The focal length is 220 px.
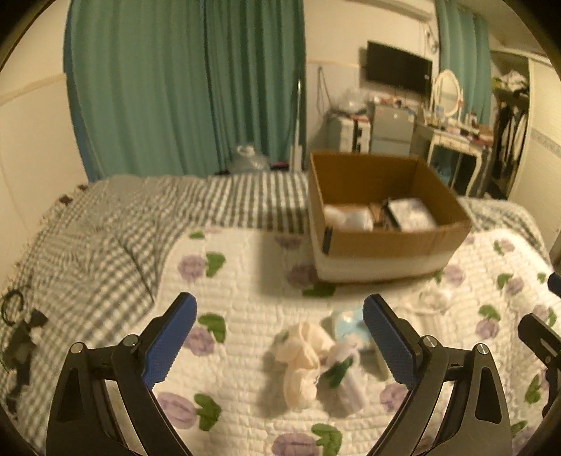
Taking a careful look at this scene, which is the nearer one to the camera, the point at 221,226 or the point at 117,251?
the point at 117,251

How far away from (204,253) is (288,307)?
0.148 meters

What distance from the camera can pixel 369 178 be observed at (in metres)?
0.354

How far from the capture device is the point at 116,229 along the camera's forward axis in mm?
336

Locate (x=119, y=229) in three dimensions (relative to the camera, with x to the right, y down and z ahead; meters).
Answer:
(-0.306, -0.013, 0.338)

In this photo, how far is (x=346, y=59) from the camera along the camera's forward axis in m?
1.397

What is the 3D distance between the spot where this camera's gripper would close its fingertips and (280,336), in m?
0.131

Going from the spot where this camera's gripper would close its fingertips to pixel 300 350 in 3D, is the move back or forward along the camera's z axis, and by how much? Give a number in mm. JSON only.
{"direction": "forward", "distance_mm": 48}

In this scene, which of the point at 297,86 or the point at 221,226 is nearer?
the point at 221,226

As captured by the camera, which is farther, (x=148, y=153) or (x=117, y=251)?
(x=148, y=153)

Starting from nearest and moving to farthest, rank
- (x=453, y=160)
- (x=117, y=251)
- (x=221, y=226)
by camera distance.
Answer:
(x=117, y=251), (x=221, y=226), (x=453, y=160)

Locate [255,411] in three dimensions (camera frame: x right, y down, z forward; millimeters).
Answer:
(-23, 179, 167)

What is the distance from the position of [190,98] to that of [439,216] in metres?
1.750

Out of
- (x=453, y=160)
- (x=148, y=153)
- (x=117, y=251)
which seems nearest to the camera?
(x=117, y=251)

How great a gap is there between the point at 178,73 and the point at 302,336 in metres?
1.696

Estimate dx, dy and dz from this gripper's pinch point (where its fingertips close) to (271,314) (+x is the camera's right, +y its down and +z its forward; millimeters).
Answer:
(-7, 60, 121)

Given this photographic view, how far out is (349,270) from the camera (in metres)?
0.243

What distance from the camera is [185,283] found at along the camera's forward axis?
278 millimetres

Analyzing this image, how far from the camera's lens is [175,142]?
1.254 metres

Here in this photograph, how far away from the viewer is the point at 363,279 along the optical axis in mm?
254

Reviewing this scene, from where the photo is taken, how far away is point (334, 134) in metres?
1.622

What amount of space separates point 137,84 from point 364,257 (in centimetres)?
127.8

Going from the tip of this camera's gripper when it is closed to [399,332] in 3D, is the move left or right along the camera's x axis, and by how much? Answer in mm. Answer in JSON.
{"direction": "right", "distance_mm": 49}

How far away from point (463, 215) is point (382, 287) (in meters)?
0.160

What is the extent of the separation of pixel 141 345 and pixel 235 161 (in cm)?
156.1

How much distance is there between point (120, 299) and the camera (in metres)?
0.205

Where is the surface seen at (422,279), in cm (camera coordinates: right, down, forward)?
(21.9, 6.6, 27.1)
